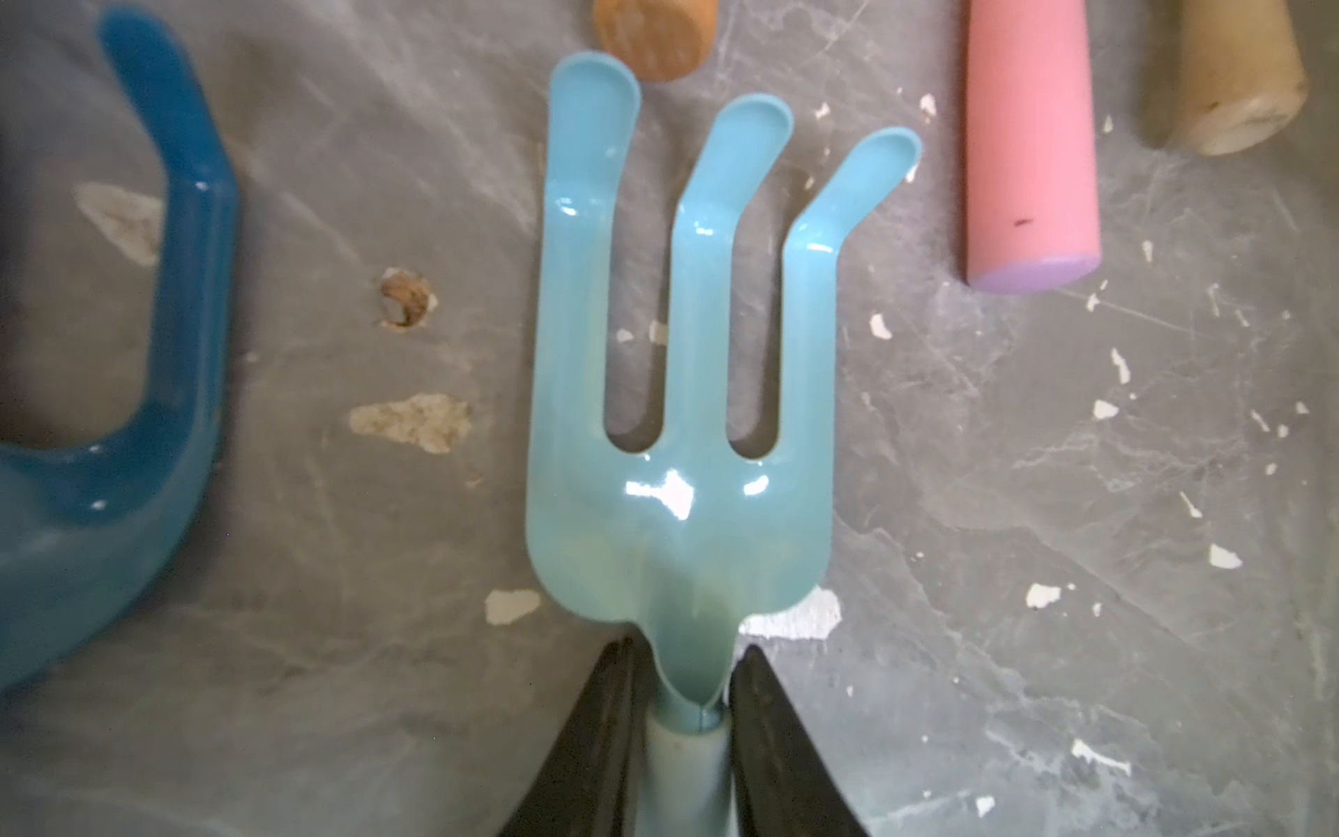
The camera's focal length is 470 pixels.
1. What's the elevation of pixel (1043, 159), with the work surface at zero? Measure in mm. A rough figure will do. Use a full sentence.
Measured up from the work surface, pixel (1043, 159) is at 20 millimeters.
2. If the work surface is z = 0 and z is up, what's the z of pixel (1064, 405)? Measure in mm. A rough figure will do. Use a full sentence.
Measured up from the work surface, pixel (1064, 405) is at 0 millimeters.
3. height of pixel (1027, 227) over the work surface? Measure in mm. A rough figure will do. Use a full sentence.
Pixel (1027, 227) is 19 millimeters above the work surface.
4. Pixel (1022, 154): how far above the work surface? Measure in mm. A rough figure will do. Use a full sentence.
Relative to the work surface, the height of pixel (1022, 154) is 18 millimeters.
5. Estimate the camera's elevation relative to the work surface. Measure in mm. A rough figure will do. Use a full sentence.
The lens's height over the work surface is 97 millimeters.
